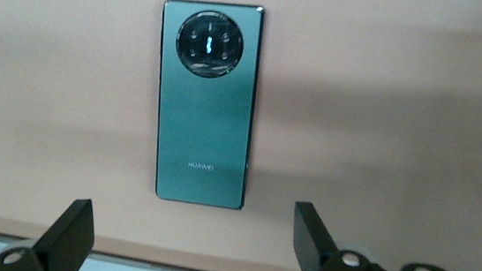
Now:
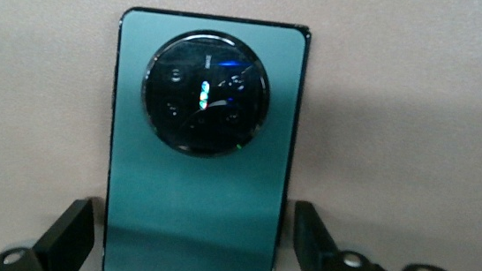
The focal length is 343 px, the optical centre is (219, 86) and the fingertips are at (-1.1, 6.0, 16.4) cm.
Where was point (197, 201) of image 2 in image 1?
[206, 106]
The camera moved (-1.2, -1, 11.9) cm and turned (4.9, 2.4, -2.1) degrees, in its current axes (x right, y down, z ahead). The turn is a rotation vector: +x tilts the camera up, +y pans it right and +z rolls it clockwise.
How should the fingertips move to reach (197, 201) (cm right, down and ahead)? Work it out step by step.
Match in image 1: (206, 106)
Lens distortion: small
Without the rotation = (206, 106) rotated by (-4.9, -2.4, 2.1) degrees = (190, 135)
Parallax in y = 135 - 201 = -66 px
Pixels from centre = 135 - 86 = 49 px
Depth = (focal length · move down - pixels from centre · move ahead) / parallax = (343 · (-1) - 49 · 11.9) / (-66) = (-343 - 583.1) / (-66) = -926.1 / (-66) = 14.0 cm
Right of the camera = (x - centre x) · depth / focal length = (197 - 219) · 14.0 / 343 = -0.9 cm
Down from the camera = (y - centre y) · depth / focal length = (201 - 86) · 14.0 / 343 = 4.7 cm
Offset = (right, down, depth) - fingertips = (-0.9, 4.7, 14.0) - (-1.1, 6.0, 16.4) = (0.2, -1.3, -2.4) cm
Between the fingers? maybe
